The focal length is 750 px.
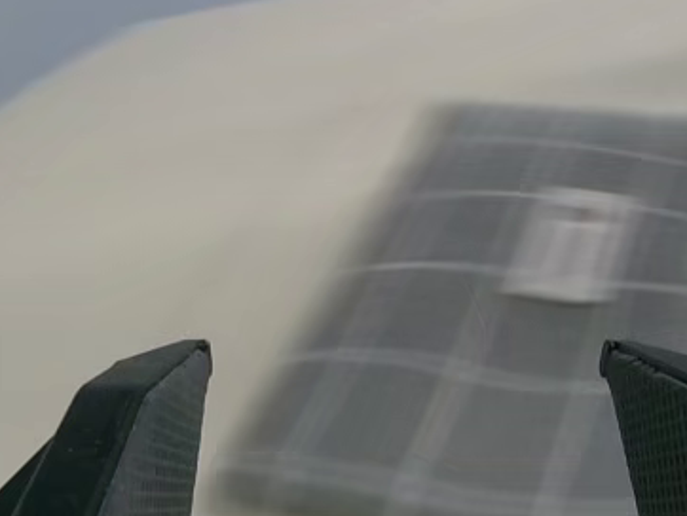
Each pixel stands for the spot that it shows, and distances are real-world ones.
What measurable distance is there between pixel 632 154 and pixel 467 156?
0.068 metres

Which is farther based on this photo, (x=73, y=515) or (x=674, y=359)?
(x=674, y=359)

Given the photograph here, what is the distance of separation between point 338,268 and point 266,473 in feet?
0.327

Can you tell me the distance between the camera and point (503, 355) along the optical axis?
0.218 m

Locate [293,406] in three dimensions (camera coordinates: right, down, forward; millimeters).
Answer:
(-15, 45, 223)

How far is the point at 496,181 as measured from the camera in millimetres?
307

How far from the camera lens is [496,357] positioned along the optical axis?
21.9 cm

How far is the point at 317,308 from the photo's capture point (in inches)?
10.41

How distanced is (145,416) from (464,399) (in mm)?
145

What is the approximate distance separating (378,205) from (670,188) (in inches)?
4.42

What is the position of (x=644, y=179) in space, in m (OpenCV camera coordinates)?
(0.113, -0.029, 0.284)

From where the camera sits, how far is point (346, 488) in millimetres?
190

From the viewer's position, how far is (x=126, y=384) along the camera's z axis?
0.078 m

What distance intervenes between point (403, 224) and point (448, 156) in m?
0.056

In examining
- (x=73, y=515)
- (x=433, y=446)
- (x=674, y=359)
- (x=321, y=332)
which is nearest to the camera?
(x=73, y=515)

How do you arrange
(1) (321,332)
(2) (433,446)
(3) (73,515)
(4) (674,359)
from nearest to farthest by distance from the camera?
(3) (73,515), (4) (674,359), (2) (433,446), (1) (321,332)

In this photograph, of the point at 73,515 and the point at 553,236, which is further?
the point at 553,236

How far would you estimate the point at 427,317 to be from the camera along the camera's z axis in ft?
0.796

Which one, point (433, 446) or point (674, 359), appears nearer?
point (674, 359)

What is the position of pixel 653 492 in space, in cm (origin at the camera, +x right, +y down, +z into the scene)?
(3.7, 2.8, 8.8)

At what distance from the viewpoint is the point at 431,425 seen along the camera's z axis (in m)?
0.201

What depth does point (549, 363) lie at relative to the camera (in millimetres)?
212

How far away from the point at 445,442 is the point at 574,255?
0.303ft
